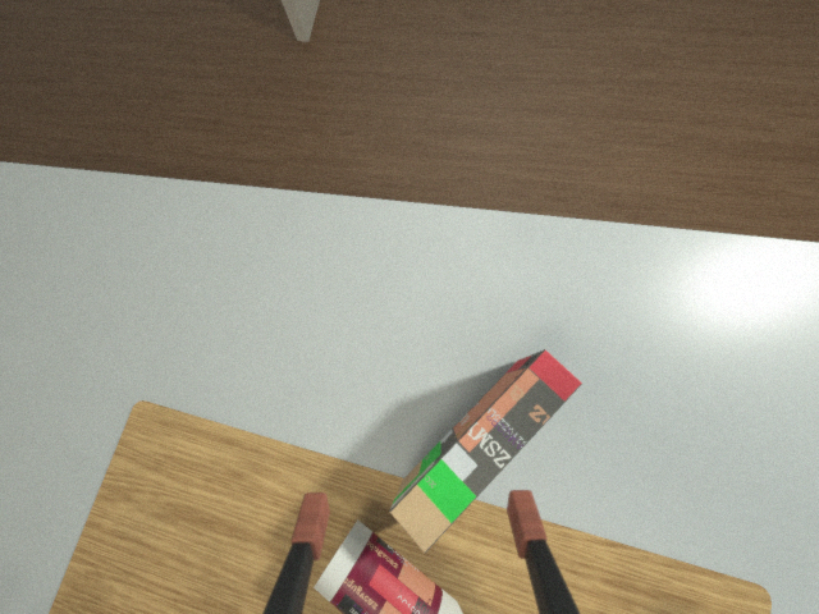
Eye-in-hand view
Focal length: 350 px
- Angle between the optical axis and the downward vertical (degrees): 14 deg
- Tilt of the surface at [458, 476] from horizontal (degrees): 0 deg
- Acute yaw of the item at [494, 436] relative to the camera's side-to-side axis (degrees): 44 deg
